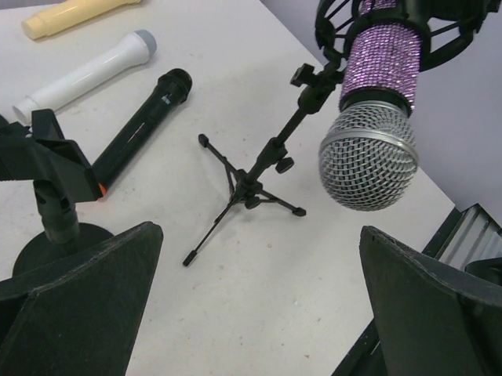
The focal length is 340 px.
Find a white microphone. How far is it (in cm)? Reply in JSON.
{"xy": [132, 52], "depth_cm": 51.4}
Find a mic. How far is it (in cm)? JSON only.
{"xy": [368, 156], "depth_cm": 15.7}
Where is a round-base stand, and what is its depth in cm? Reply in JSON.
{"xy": [42, 252], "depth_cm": 35.8}
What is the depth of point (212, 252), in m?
0.447
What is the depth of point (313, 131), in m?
0.640
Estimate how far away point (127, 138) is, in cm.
44.3
